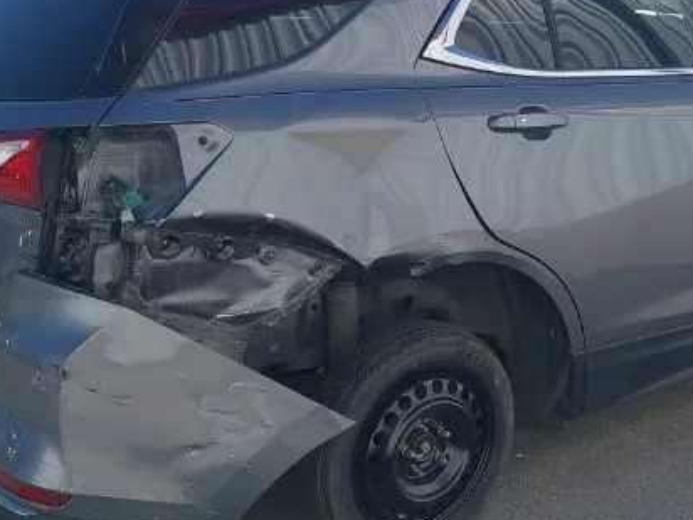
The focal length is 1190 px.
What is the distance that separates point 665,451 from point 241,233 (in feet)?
6.43

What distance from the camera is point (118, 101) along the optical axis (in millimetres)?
2785

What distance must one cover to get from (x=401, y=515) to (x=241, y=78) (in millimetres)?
1353

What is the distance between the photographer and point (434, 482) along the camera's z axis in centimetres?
349

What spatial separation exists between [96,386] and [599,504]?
5.86ft

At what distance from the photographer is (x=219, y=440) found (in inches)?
114

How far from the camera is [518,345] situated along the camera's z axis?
3.69m

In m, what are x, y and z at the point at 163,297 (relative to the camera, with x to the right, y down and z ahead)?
(-0.44, 0.09, 2.89)

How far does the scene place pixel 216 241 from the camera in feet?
9.60

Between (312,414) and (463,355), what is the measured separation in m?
0.56

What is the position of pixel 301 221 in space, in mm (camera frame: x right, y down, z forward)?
(-109, -96, 2950)

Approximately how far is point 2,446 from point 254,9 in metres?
1.21

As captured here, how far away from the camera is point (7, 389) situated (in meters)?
2.83

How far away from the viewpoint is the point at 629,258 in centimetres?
359

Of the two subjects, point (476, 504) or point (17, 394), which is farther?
point (476, 504)

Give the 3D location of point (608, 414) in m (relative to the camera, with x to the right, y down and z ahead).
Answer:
(0.98, 0.58, 4.38)

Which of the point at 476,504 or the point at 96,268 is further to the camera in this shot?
the point at 476,504

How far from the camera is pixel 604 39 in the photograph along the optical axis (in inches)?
139

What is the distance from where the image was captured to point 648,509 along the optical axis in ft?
12.2

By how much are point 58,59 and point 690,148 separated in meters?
1.92

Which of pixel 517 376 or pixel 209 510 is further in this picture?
pixel 517 376
